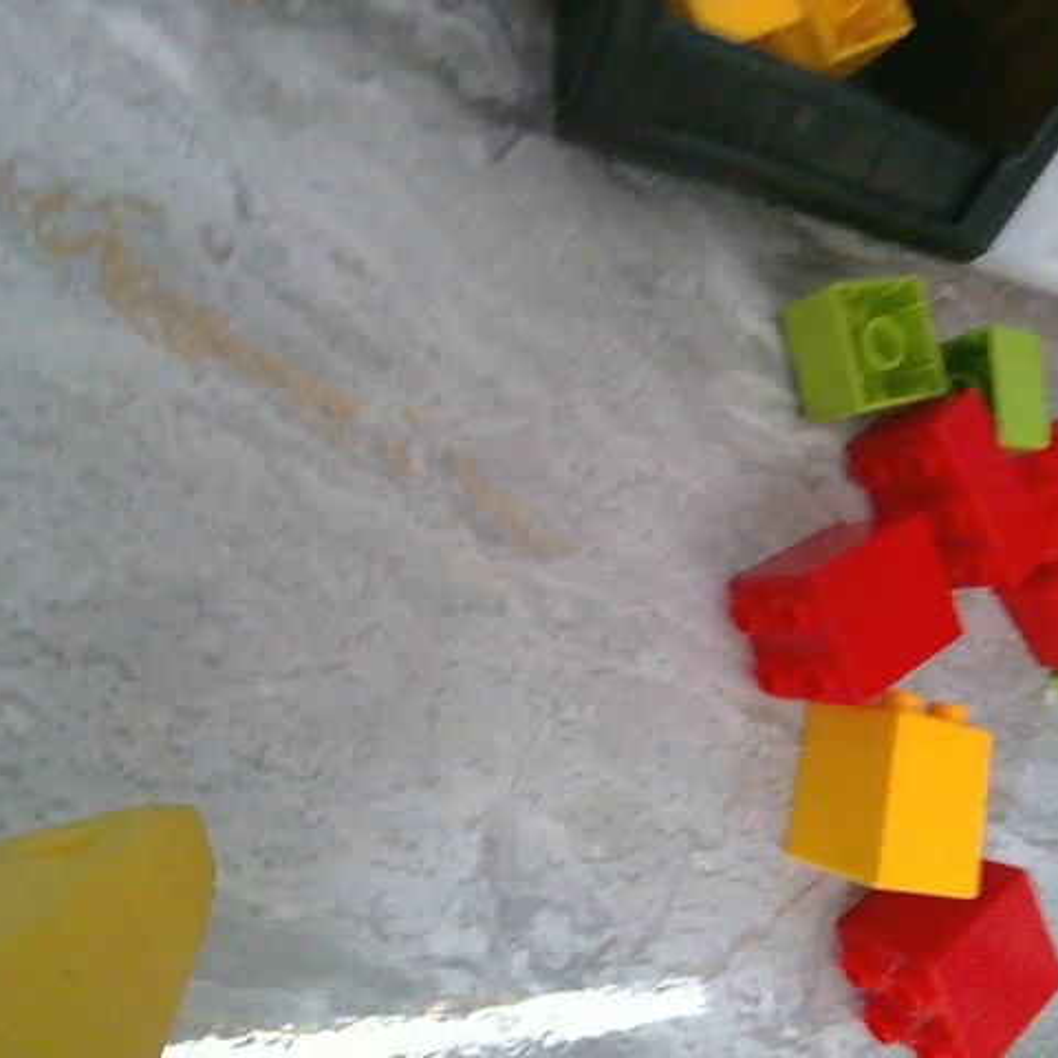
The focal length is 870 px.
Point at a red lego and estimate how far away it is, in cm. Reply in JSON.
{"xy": [953, 975], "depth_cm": 19.2}
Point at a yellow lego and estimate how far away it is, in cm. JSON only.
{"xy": [893, 772], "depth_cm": 19.0}
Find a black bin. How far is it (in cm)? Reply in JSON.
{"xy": [922, 148], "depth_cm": 19.9}
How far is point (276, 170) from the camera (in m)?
0.169
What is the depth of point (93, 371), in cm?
15.0
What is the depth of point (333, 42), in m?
0.177
